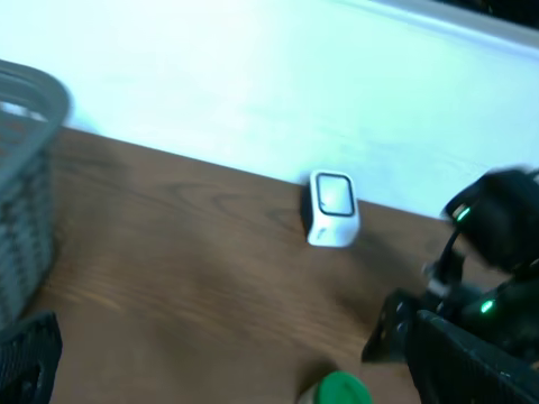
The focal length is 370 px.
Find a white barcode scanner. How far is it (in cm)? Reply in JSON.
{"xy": [329, 202], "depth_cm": 65.1}
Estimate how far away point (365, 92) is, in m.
0.612
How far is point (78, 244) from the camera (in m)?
0.567
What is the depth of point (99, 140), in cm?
73.0
